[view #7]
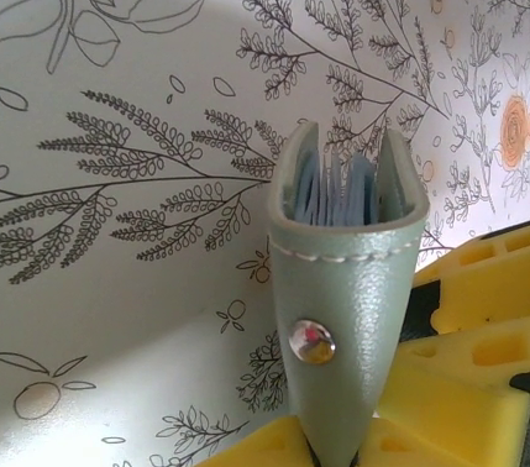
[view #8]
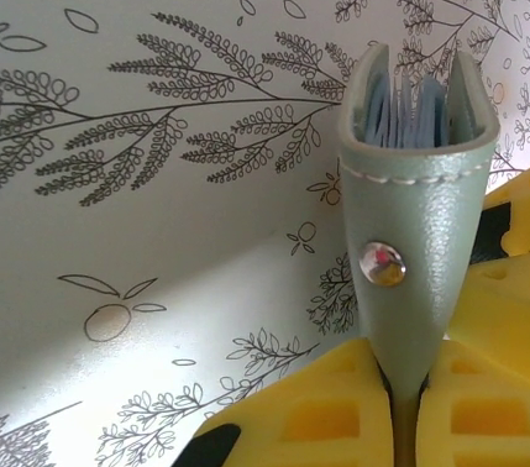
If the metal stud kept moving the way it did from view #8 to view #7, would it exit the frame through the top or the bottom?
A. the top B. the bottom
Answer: B.
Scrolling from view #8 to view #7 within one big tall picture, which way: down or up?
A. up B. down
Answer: A.
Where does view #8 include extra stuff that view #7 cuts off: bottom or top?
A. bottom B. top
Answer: A.
